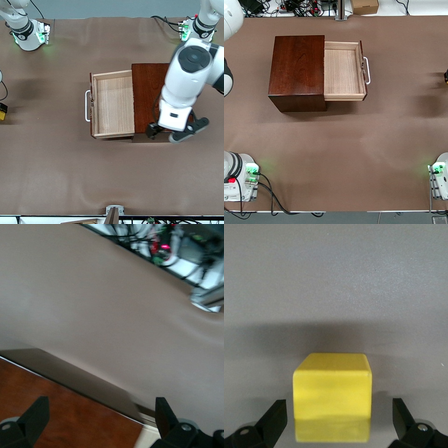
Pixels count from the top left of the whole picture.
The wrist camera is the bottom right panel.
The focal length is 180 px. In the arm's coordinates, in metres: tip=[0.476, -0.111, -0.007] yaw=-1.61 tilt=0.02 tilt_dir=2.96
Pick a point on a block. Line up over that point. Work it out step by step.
Block: pixel (332, 403)
Where the gripper would land: (339, 402)
Offset right in the image: about -0.002 m
Offset up in the image: about 0.022 m
Image right, in the arm's axes = (cos(yaw), sin(yaw)) = (cos(-1.61), sin(-1.61)) = (-0.039, -0.999)
Image up, in the arm's axes = (-sin(yaw), cos(yaw)) = (0.999, -0.039)
Move = offset right * image right + offset up * image up = -0.002 * (-0.039, -0.999) + 0.022 * (0.999, -0.039) = (0.022, 0.001) m
New position = tip + move = (0.476, -0.111) + (0.022, 0.001) = (0.498, -0.110) m
Distance to move = sqrt(0.022^2 + 0.001^2) = 0.022 m
Lined up to begin with (within 0.02 m)? 0.022 >= 0.02, so no
